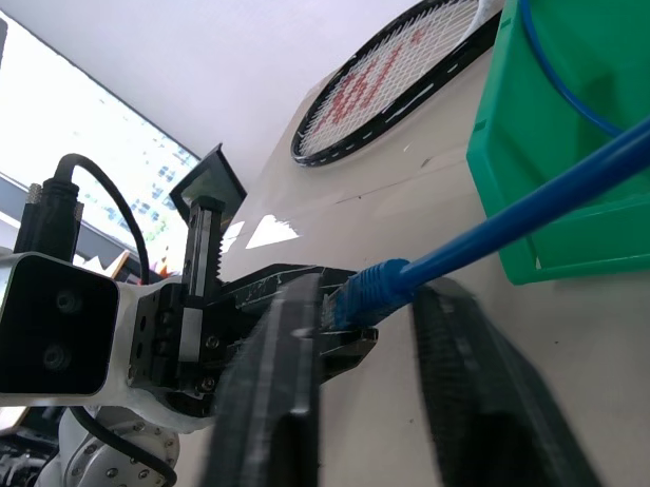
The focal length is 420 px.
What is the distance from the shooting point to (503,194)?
6.63 inches

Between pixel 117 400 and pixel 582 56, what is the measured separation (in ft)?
1.003

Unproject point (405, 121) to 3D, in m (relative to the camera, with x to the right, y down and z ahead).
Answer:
(0.084, -0.128, 0.435)

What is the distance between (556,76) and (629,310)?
0.124 meters

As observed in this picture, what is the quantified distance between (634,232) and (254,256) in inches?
16.99

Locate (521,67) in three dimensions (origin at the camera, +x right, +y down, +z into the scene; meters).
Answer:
(0.097, -0.087, 0.203)

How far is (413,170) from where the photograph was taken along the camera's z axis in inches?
14.45

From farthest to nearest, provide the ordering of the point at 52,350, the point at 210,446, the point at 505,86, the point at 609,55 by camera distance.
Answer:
the point at 609,55, the point at 505,86, the point at 52,350, the point at 210,446

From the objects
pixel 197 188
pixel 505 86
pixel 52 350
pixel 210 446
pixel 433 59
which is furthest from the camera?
pixel 197 188

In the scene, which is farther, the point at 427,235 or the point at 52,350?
the point at 427,235

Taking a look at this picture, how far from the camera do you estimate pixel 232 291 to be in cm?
17.0

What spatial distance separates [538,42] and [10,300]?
25.8 cm

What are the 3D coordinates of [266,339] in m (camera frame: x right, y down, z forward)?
(-0.010, 0.016, 0.071)

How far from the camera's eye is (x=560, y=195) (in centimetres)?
6.3

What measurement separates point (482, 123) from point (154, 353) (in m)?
0.162

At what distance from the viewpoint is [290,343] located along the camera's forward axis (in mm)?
69

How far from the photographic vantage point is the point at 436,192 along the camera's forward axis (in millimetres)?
319

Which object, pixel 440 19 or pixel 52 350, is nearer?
pixel 52 350

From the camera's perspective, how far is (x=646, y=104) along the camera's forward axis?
0.716 ft

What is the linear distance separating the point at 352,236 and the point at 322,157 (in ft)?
0.615

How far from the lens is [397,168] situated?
15.38 inches

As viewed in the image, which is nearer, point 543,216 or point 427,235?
point 543,216

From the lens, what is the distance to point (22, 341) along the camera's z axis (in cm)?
13.5
